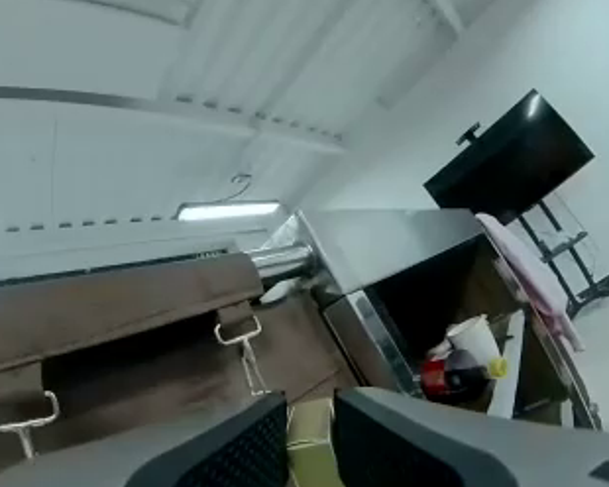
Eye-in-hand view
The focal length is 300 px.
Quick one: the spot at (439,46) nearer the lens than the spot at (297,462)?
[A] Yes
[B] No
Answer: [B]
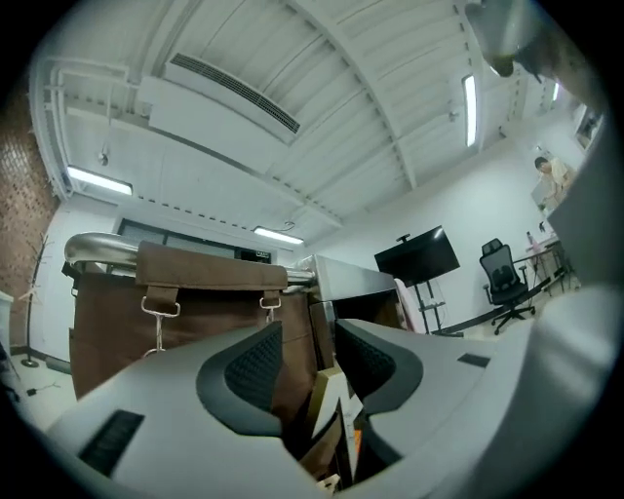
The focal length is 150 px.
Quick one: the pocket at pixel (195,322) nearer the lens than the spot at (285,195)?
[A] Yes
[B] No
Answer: [A]
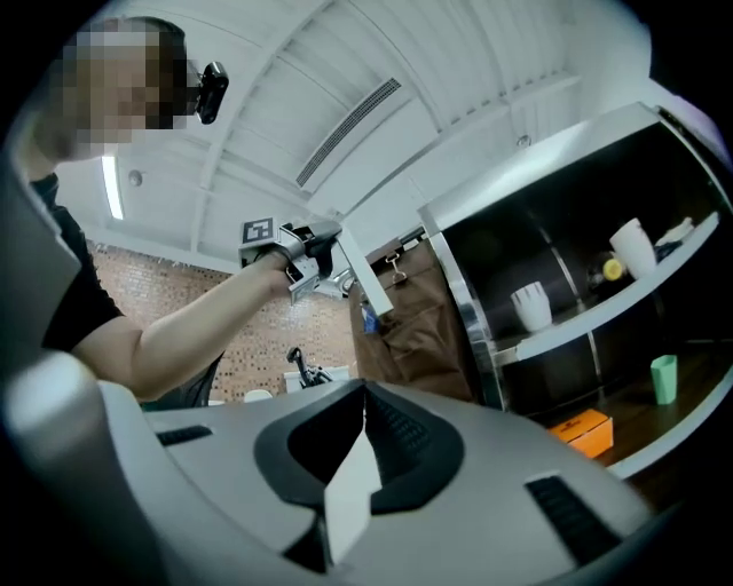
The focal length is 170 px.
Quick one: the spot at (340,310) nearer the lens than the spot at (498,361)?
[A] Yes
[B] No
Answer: [B]
